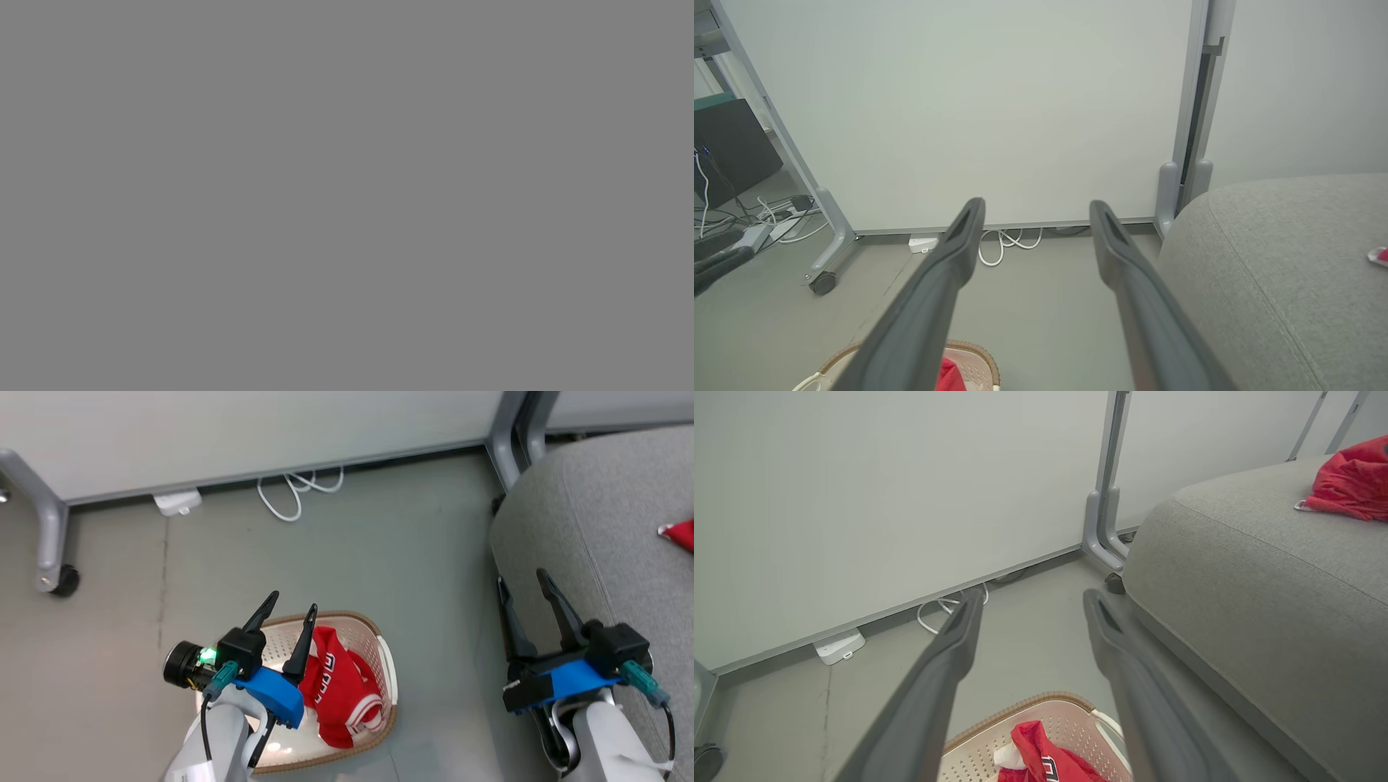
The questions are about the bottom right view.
- In terms of distance from the camera, does the point at column 1297, row 657 exceed the white panel near column 856, row 499? (yes/no)
- No
- Which one is closer up, the point at column 849, row 545 or the point at column 1218, row 531?
- The point at column 1218, row 531, it seems.
- Quick one: depth of the point at column 978, row 677? Round it.
- 57 cm.
